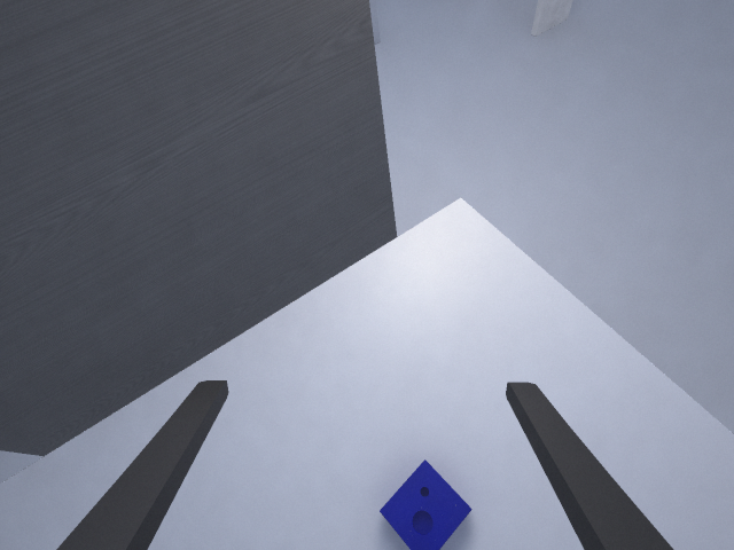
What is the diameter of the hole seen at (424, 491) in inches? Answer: 0.3 in
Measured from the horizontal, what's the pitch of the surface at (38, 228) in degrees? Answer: 90°
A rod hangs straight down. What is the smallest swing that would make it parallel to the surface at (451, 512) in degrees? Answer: 90°
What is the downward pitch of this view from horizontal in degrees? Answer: 58°
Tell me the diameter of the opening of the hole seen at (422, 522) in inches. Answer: 0.7 in
